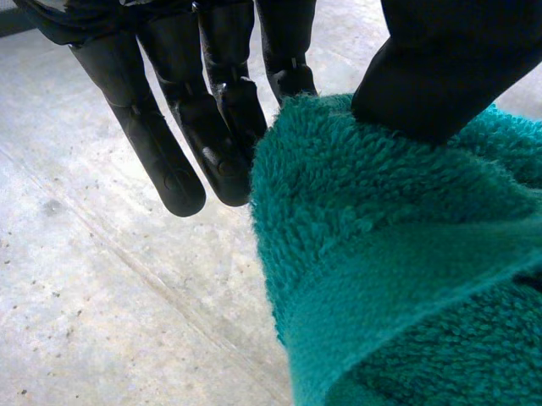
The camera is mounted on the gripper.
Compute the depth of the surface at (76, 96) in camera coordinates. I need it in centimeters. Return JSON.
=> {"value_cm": 101.2}
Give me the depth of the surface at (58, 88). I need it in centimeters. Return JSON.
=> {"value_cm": 102.4}
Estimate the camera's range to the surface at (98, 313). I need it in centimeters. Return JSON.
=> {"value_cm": 65.0}
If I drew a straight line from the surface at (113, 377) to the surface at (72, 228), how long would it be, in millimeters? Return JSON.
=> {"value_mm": 345}
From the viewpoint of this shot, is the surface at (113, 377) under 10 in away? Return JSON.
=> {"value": false}
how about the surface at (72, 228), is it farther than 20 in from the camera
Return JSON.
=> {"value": true}
